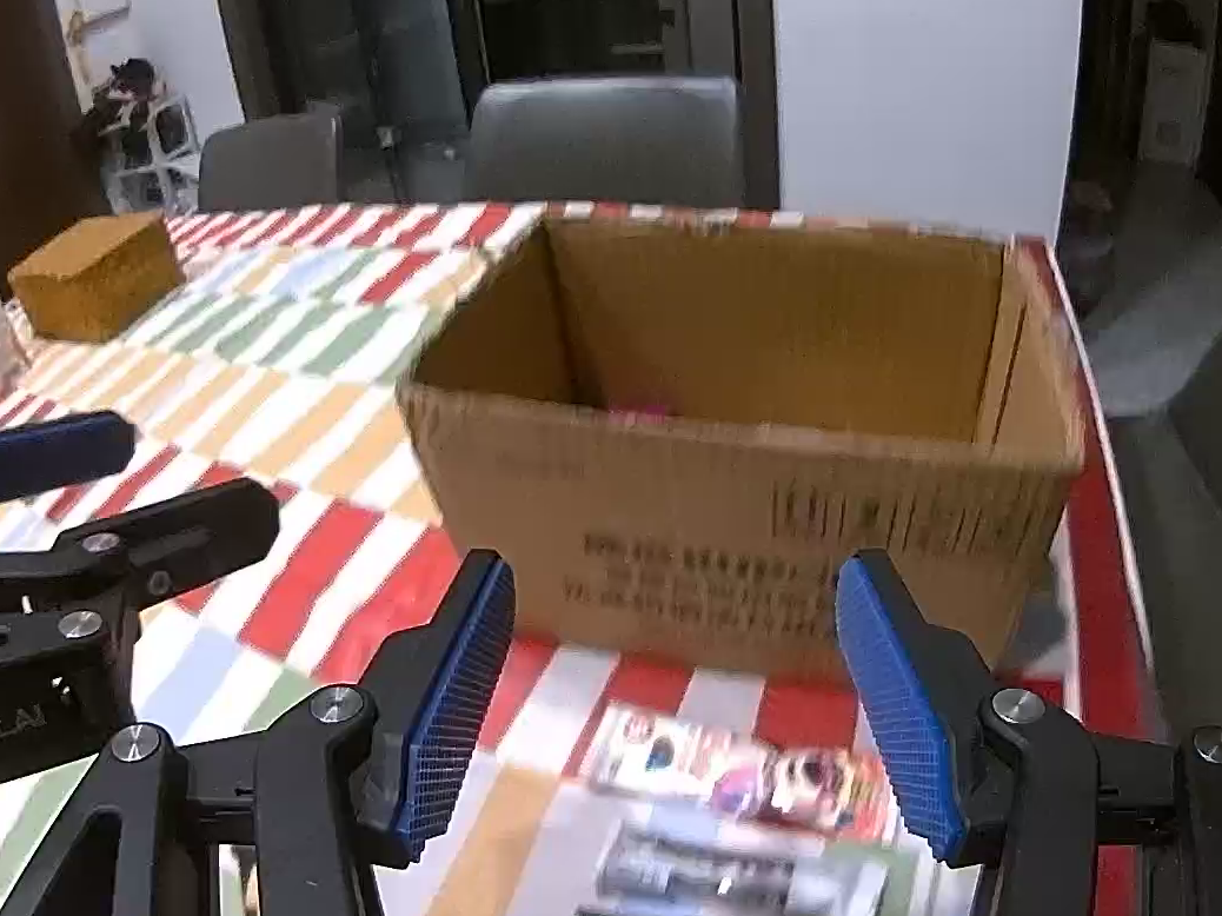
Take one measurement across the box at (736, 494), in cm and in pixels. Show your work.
True size: about 19.8 cm
Edge pixels: (729, 668), (749, 226)
Apparent size = sqrt((749 - 729)^2 + (668 - 226)^2) = 442 px
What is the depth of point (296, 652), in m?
0.321
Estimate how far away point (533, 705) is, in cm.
29.8
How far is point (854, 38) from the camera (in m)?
1.253
